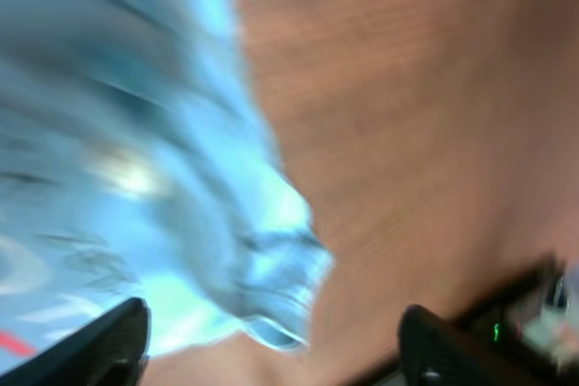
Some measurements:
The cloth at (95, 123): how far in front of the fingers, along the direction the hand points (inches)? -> 3.7 inches
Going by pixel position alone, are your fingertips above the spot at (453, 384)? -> yes
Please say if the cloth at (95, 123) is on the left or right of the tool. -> left
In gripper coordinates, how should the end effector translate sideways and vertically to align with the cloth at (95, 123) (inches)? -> 3.4 inches to the left, 1.2 inches up
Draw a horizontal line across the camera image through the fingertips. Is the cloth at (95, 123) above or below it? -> above
